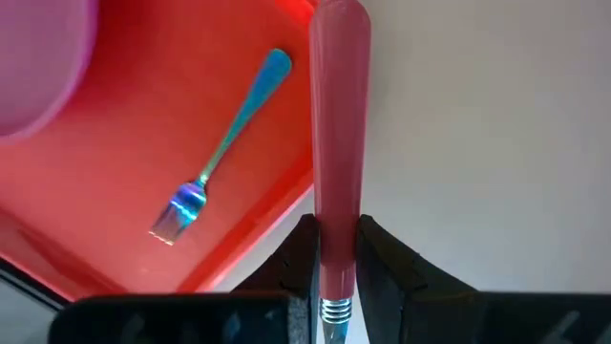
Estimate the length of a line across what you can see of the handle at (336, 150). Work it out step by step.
Actual size ≈ 1.4 cm
Edge pixels: (313, 150), (363, 150)
Size in the image = 363 - 313 = 50 px
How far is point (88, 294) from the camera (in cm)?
29.9
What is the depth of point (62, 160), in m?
0.255
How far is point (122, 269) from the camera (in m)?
0.300
